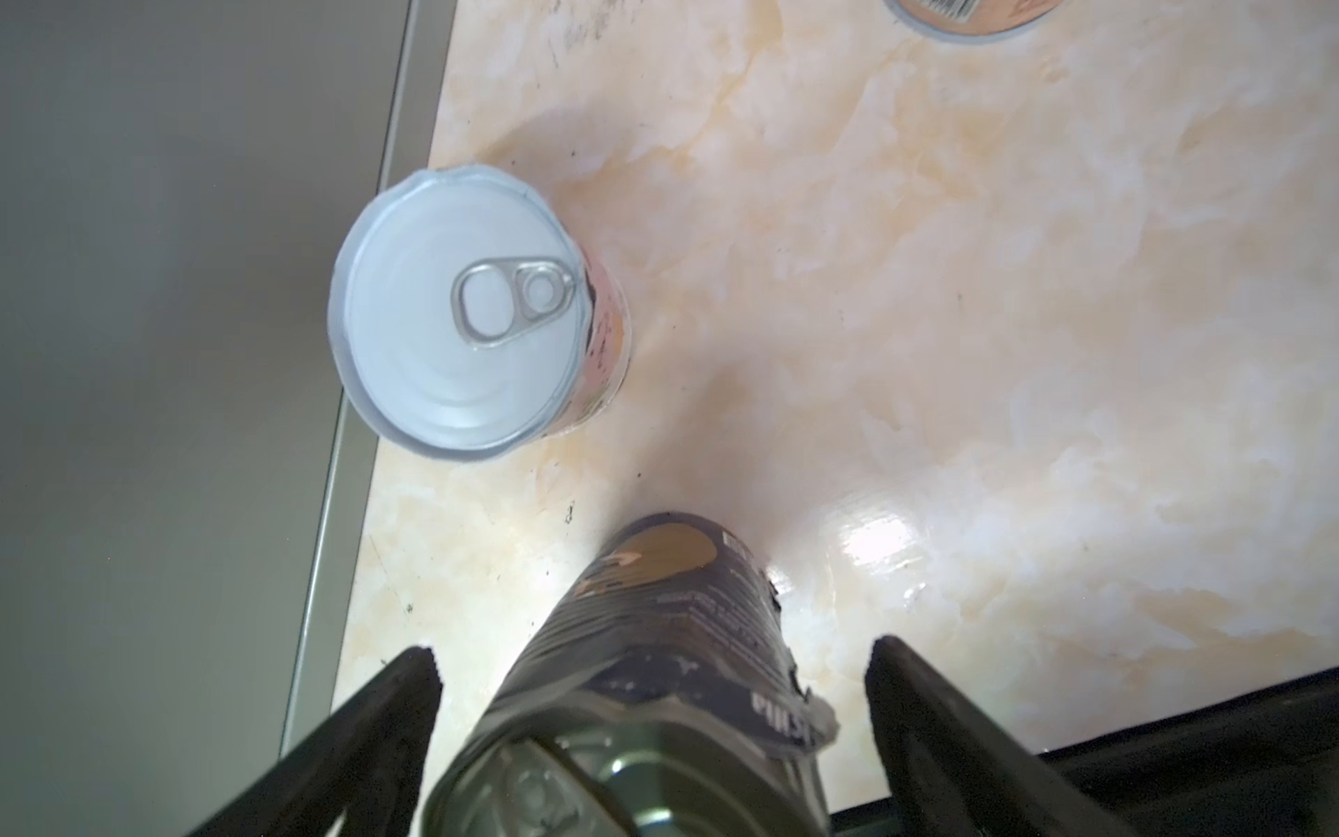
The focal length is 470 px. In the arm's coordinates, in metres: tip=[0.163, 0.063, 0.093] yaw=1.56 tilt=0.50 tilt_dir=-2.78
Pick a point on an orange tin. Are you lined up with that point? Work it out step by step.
Orange tin: pixel (463, 312)
Spot straight below the gripper: (689, 536)
Offset right in the image ≈ -0.054 m
Offset up in the image ≈ 0.071 m
Image right, in the arm's axes = (cos(yaw), sin(yaw)) = (cos(1.56), sin(1.56)) = (0.011, 1.000)
Image up, in the arm's axes = (-sin(yaw), cos(yaw)) = (-1.000, 0.011)
Move = offset right × image right + offset up × image up = -0.054 × (0.011, 1.000) + 0.071 × (-1.000, 0.011) = (-0.072, -0.053) m
New position = tip + move = (0.163, 0.063) + (-0.072, -0.053) = (0.091, 0.010) m
Length of the move = √((-0.072)² + (-0.053)²) = 0.089 m
Lined up (within 0.02 m)? 0.089 ≥ 0.02, so no
